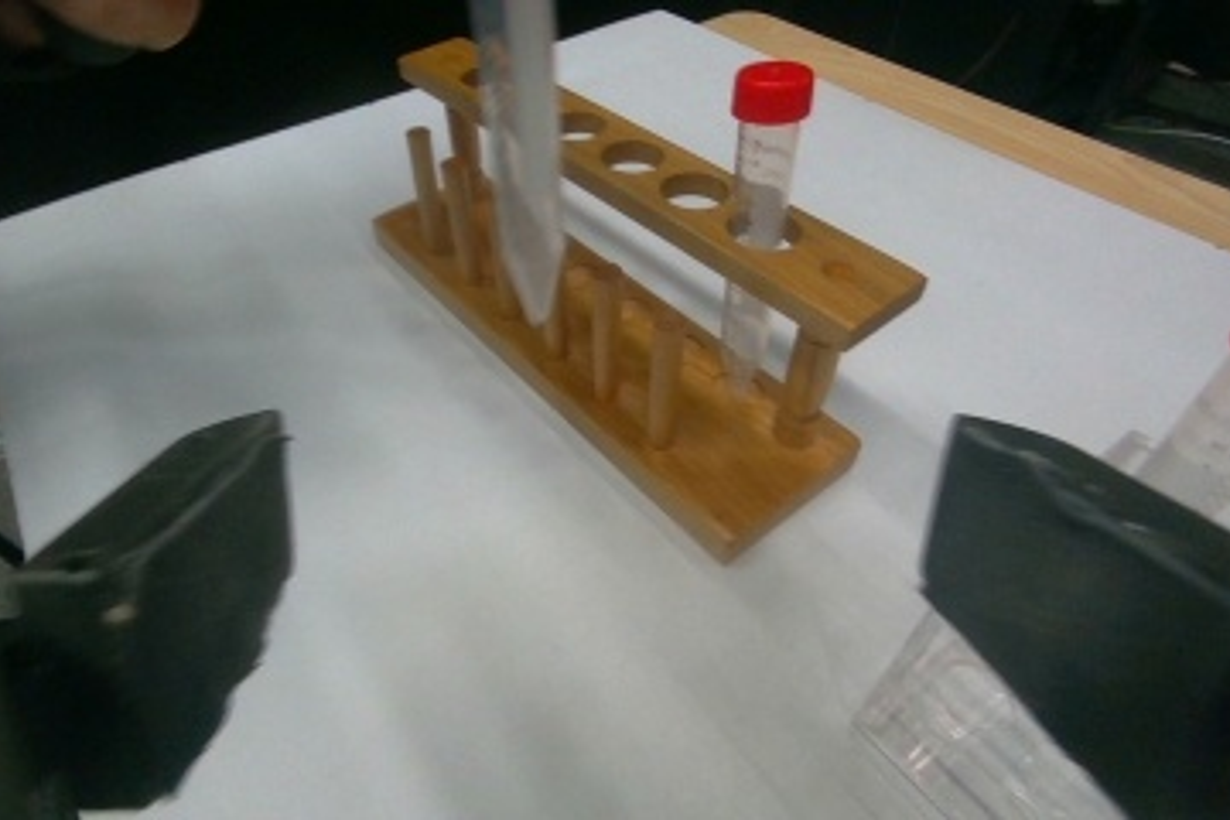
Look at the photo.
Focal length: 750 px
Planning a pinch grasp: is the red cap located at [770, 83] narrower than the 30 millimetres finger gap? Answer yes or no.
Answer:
yes
